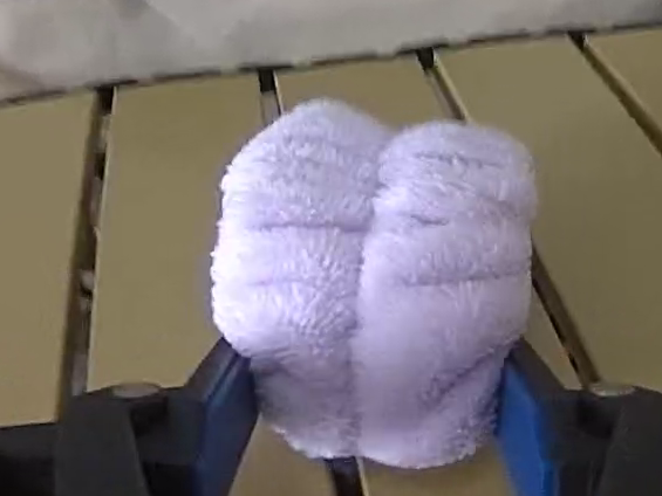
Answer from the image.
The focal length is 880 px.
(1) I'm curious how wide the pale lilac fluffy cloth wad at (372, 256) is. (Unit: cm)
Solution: 5.2 cm.
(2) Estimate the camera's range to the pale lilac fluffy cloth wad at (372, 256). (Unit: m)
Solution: 0.138 m.
